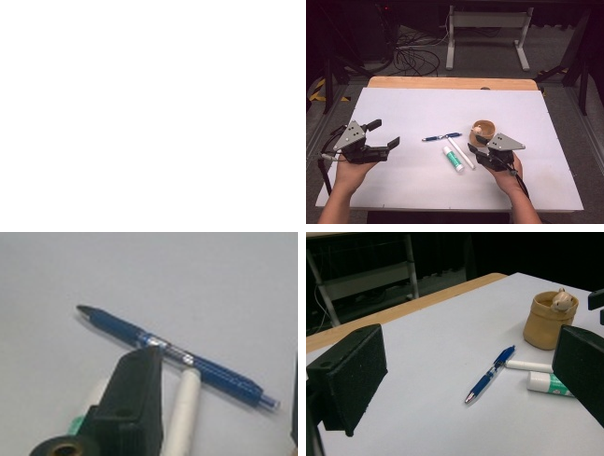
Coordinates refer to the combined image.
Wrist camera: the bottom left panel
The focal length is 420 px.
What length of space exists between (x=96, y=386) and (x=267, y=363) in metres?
0.107

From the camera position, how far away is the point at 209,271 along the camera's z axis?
0.348m

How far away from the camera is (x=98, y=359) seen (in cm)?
26.4

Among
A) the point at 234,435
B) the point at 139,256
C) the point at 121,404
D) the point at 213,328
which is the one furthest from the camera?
the point at 139,256

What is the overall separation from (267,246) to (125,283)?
0.144 metres

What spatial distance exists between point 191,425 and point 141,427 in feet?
0.527

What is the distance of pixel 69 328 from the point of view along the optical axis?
0.287 metres

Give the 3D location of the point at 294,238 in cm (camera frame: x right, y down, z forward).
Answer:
(14.0, -10.0, 39.6)

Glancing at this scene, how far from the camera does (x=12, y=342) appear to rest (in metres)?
0.276

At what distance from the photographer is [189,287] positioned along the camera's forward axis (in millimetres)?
328

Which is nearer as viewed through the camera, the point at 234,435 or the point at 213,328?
the point at 234,435

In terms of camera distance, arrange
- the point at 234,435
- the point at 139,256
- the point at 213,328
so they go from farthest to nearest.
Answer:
the point at 139,256, the point at 213,328, the point at 234,435

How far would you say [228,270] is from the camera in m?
0.350

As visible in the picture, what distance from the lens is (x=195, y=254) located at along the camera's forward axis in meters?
0.371

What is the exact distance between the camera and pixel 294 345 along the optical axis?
275mm

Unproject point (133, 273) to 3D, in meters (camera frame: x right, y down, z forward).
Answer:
(-0.012, -0.056, 0.342)

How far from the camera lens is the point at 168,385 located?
247 millimetres

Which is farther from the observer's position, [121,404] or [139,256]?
[139,256]

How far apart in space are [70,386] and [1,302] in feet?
0.335

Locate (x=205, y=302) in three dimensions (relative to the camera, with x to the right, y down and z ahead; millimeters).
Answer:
(43, -30, 313)

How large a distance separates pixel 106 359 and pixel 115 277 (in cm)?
9.7

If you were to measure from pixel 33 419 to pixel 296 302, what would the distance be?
0.206m
